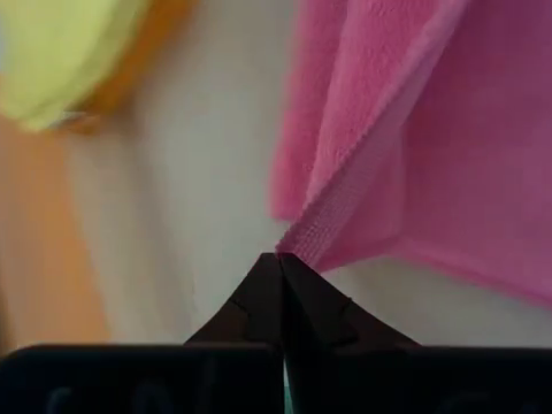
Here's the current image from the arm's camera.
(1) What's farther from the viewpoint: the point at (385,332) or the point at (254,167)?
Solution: The point at (254,167).
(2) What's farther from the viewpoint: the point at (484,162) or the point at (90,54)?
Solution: The point at (90,54).
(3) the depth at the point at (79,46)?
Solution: Around 9.2 inches.
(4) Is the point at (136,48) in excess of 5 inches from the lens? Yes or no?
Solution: Yes.
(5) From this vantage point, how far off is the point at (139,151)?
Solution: Around 10.5 inches.
